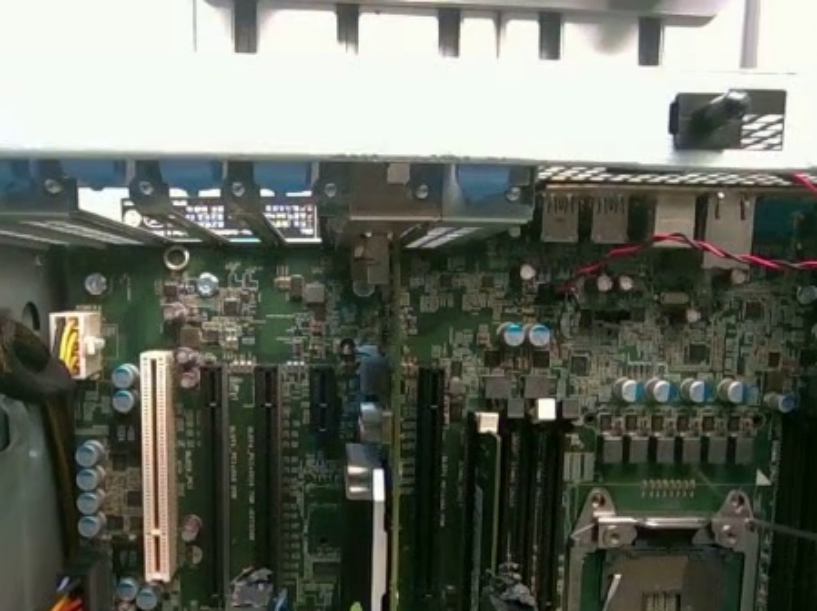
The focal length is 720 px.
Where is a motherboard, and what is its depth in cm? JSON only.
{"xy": [521, 408], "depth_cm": 25.8}
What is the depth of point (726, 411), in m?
0.278
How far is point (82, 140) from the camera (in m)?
0.118
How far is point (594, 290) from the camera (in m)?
0.270
